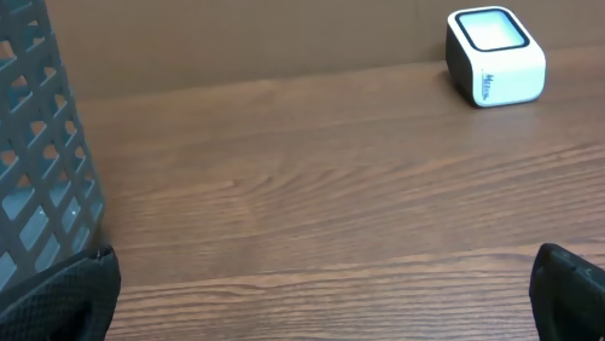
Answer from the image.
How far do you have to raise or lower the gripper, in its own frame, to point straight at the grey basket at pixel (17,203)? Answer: The gripper's vertical error to the grey basket at pixel (17,203), expressed in its own frame, is 7 cm down.
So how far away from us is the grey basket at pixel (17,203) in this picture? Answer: The camera's distance to the grey basket at pixel (17,203) comes out to 22 cm.
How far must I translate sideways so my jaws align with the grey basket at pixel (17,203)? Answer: Centering the tool tip on the grey basket at pixel (17,203) calls for a sideways translation of 17 cm left.
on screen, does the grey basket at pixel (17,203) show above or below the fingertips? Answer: In the image, the grey basket at pixel (17,203) is above the fingertips.
